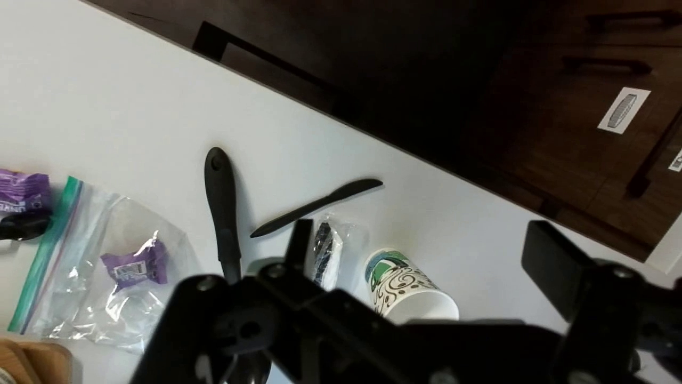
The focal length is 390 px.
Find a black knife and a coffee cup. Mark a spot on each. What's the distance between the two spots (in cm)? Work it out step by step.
Black knife: pixel (319, 204), depth ~ 45.0 cm
Coffee cup: pixel (399, 281), depth ~ 42.0 cm
Gap in the image plane ~ 12.0 cm
Depth gap = 45.0 - 42.0 = 3.0 cm
Straight-line distance = sqrt(gap in the image plane**2 + depth gap**2) = sqrt(12.0**2 + 3.0**2) = 12.4 cm
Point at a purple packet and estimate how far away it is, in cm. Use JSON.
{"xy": [139, 268], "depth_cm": 41.4}
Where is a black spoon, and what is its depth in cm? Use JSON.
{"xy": [222, 202], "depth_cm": 40.0}
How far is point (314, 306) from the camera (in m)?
0.092
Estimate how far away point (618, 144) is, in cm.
80.0
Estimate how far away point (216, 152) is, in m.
0.394
